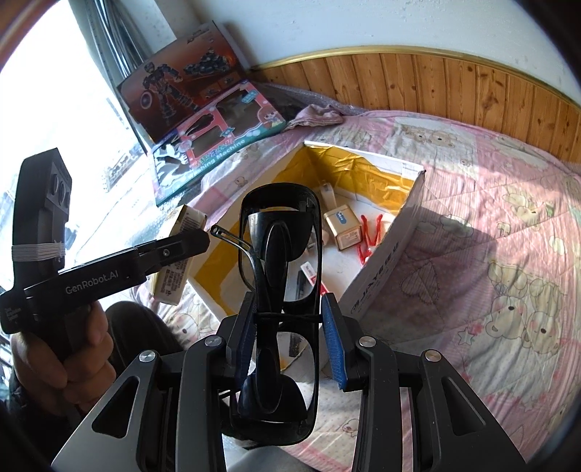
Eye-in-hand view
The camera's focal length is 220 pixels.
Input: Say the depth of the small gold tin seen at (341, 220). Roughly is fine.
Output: 0.34 m
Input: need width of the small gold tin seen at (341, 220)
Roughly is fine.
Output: 0.05 m
